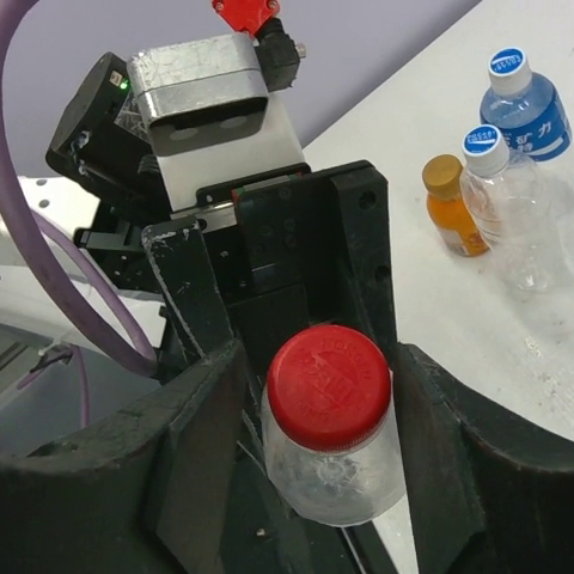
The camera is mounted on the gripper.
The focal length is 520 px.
To push the small orange bottle @ 441,172 away from the gripper, which side of it should your hand go on, right or left, as seen from the camera? Answer in JSON.
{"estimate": "left"}
After mirroring the image top-to-bottom, is the blue-and-white bottle cap @ 508,62 on the left or right side? Answer in JSON.
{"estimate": "right"}
In the camera image, does the small orange bottle @ 441,172 fail to be on the gripper's right? Answer in JSON.
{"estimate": "no"}
Is a small rightward camera yaw a good way to centre the blue-and-white bottle cap @ 508,62? Answer in JSON.
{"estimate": "yes"}
If a cord tied at the lens exactly reached the blue-and-white bottle cap @ 508,62, would it be too short for the red cap @ 329,377? Answer in JSON.
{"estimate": "no"}
